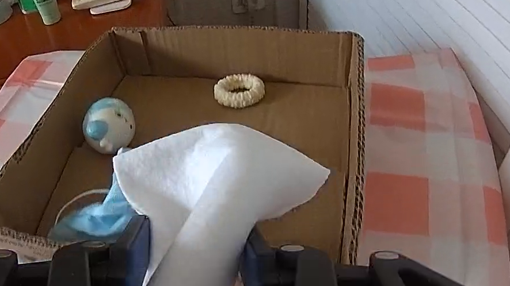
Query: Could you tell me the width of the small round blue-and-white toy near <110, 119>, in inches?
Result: Around 1.8 in, I'd say.
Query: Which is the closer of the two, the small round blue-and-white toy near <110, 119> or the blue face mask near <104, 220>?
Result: It's the blue face mask.
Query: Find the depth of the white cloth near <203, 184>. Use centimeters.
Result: Looks like 14.3 cm.
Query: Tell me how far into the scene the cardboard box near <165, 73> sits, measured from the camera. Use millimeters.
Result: Its depth is about 457 mm.
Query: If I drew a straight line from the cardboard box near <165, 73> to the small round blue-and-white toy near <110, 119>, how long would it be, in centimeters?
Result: Somewhere around 12.0 cm.
